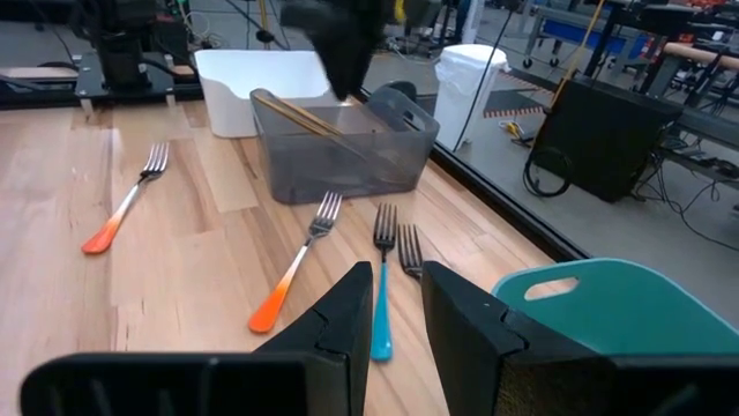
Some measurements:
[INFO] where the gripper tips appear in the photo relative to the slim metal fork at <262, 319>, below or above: above
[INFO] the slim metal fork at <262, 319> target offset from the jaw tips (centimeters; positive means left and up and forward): [+8.9, -11.9, +13.7]
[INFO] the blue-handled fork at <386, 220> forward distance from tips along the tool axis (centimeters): 27.5
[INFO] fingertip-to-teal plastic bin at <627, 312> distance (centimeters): 24.6
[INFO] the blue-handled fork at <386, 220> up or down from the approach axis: down
